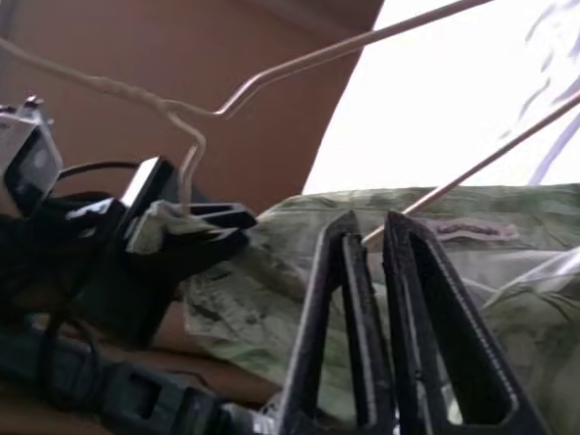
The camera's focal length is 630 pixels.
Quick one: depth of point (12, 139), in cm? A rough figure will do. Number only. 36
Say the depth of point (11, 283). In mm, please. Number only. 397
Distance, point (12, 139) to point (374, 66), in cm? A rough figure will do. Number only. 59
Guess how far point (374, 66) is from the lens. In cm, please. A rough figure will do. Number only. 86
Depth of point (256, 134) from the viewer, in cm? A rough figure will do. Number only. 167
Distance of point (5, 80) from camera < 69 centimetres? no
